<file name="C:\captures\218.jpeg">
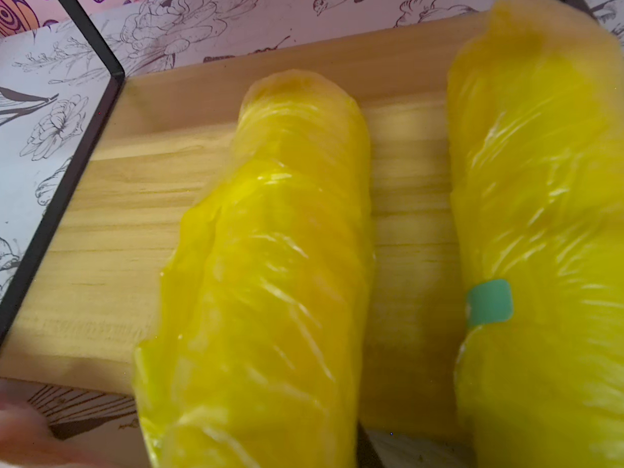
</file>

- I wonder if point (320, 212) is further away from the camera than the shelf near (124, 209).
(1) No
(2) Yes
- 1
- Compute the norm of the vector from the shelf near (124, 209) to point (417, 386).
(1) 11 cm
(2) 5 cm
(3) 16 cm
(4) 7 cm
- 3
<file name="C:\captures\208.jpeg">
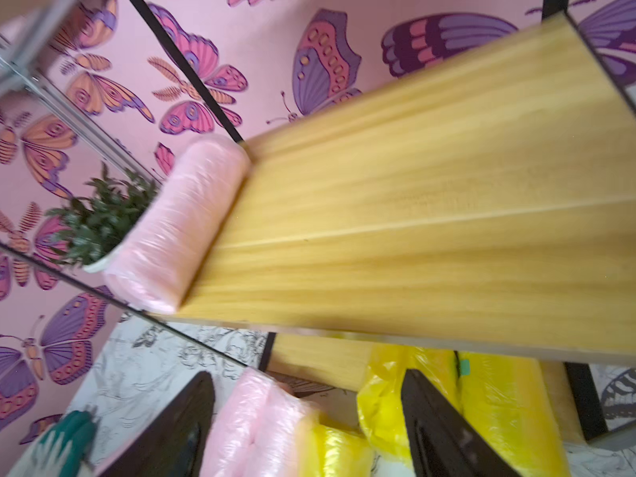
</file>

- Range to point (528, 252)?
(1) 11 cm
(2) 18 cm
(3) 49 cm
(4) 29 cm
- 1
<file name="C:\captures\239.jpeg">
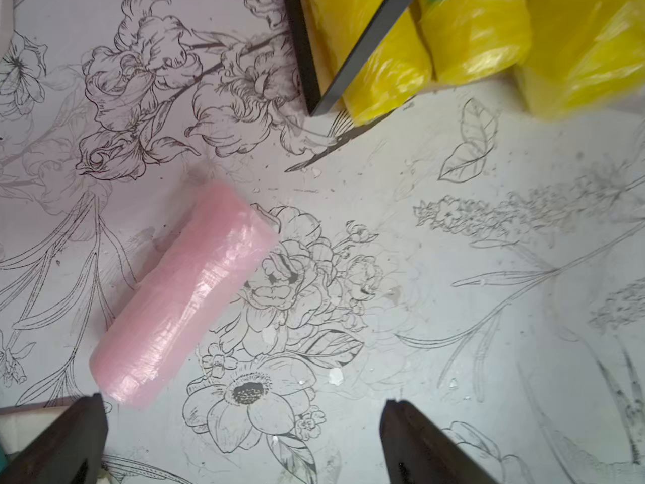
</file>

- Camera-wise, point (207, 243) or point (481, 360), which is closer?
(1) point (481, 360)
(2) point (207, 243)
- 2
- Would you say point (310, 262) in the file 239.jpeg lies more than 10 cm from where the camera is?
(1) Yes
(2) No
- 1
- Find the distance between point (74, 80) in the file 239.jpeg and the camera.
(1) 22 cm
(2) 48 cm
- 1
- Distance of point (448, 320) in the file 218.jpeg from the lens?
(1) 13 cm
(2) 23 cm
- 1
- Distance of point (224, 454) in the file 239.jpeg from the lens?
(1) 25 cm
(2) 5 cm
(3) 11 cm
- 1
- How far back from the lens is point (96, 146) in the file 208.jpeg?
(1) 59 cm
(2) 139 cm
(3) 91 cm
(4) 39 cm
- 1
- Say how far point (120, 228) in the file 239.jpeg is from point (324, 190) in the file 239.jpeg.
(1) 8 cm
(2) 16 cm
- 2
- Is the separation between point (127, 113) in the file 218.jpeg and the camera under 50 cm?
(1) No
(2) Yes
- 2
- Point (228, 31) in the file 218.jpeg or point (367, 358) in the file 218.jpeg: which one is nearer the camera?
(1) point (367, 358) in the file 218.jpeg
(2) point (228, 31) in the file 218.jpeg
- 1
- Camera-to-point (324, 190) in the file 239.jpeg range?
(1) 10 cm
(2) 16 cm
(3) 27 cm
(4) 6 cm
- 3
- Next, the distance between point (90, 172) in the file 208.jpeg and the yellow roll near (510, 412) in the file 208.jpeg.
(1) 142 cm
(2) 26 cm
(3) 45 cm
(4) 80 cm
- 4
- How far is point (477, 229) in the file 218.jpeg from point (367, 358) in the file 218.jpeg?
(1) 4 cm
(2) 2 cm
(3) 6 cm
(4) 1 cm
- 3
